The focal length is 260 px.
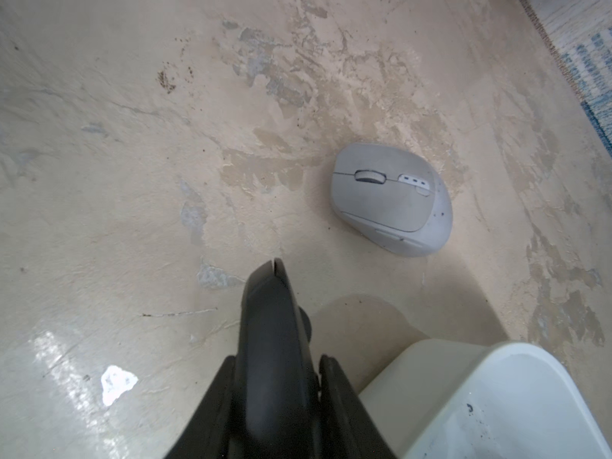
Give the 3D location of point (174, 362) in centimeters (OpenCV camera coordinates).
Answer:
(-7.6, 7.1, 14.1)

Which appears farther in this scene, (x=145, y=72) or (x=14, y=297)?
(x=145, y=72)

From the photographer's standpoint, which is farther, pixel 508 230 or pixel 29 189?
pixel 508 230

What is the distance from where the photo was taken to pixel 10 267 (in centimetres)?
11.7

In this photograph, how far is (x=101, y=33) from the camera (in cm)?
14.9

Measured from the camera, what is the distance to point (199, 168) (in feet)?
0.531

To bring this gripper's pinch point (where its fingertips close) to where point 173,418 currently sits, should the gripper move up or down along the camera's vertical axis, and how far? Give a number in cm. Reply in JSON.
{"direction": "down", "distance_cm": 4.8}

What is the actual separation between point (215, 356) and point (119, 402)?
0.170 feet

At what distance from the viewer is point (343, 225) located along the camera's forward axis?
0.647ft

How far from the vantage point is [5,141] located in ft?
0.404

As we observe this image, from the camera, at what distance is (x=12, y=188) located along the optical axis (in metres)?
0.122

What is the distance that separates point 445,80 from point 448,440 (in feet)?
0.953

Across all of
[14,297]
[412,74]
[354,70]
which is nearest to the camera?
[14,297]

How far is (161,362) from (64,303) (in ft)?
0.193

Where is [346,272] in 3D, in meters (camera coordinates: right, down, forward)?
(0.028, 0.029, 0.193)

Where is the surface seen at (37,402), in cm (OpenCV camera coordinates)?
(-13.3, 8.0, 11.5)

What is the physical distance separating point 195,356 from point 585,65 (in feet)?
1.756

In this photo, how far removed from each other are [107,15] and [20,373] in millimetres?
199

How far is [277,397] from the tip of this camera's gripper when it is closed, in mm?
29

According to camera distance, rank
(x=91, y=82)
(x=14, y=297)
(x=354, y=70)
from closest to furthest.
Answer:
(x=14, y=297)
(x=91, y=82)
(x=354, y=70)

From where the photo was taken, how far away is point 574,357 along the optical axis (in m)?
0.274

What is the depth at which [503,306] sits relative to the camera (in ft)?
0.814

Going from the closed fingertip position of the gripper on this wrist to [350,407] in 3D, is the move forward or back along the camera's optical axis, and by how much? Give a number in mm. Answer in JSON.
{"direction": "back", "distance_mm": 24}

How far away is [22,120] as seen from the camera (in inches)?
5.02

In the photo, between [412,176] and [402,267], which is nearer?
[412,176]

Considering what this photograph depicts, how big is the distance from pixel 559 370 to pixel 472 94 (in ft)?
0.776

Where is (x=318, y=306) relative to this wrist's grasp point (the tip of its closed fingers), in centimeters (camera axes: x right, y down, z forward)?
(1.7, 0.0, 8.5)
